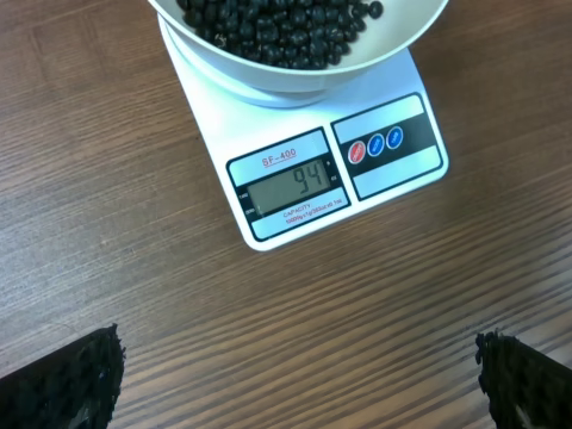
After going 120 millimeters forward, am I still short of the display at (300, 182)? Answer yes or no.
Yes
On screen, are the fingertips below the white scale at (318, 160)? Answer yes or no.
Yes
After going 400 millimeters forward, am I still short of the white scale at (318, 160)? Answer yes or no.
No
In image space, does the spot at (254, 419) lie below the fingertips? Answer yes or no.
Yes
